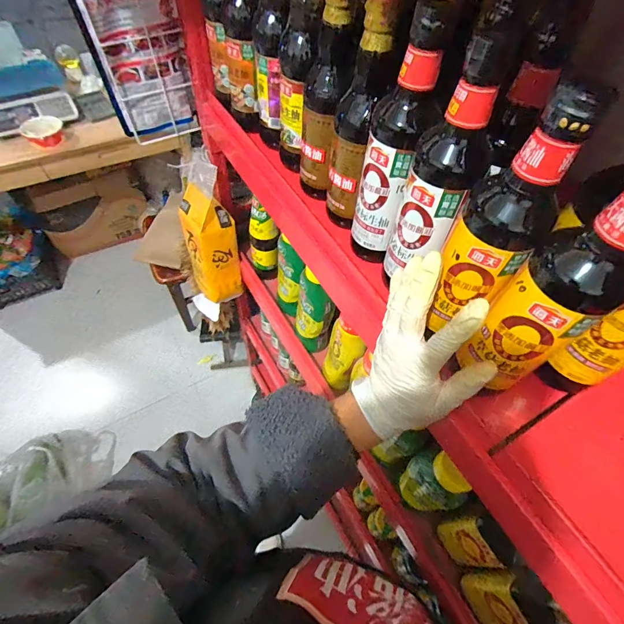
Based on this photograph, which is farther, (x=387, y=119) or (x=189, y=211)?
(x=189, y=211)

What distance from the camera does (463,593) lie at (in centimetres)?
54.7

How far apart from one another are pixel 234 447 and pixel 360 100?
0.378 m

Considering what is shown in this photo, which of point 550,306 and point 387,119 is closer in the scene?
point 550,306

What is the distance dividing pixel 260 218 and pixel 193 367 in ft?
4.093

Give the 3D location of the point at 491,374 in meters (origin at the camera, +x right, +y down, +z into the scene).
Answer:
(0.149, 0.051, 0.299)

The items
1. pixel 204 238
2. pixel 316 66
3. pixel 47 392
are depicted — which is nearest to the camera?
pixel 316 66

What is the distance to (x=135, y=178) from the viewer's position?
1925 millimetres

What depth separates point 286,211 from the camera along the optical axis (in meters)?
0.519

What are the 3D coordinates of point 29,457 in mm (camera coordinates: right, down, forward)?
(-944, 485, 1209)

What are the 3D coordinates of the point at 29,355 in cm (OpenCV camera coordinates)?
(-135.8, 21.0, 174.3)

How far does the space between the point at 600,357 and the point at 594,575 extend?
171 mm

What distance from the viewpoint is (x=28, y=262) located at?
6.112 ft

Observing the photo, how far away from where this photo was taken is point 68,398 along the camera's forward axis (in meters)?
1.721

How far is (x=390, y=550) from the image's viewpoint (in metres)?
0.873

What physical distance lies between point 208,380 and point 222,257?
1.039 m

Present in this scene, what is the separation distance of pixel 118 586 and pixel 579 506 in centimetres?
35.1

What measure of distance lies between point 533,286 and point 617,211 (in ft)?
0.213

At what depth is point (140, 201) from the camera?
6.647 ft

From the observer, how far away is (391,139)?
13.36 inches

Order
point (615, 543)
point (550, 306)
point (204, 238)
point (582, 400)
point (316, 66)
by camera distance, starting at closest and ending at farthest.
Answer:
point (550, 306) → point (615, 543) → point (582, 400) → point (316, 66) → point (204, 238)

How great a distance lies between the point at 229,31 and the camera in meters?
0.500
